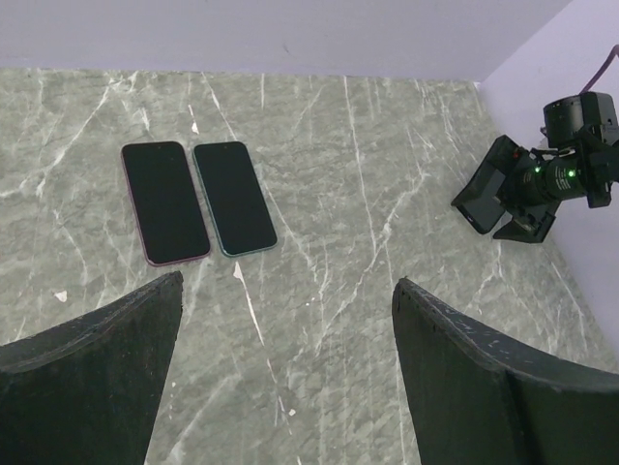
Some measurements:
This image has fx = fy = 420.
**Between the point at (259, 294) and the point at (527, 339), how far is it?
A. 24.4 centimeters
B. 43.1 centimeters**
B. 43.1 centimeters

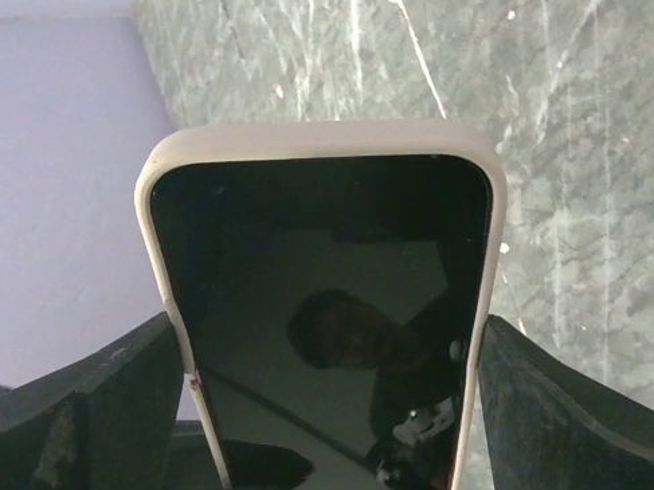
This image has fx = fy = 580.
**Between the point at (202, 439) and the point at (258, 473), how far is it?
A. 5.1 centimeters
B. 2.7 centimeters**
B. 2.7 centimeters

